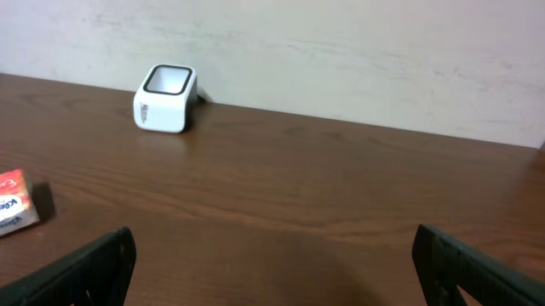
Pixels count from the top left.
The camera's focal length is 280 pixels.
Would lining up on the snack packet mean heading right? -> no
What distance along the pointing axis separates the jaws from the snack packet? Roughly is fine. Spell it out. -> fourteen centimetres
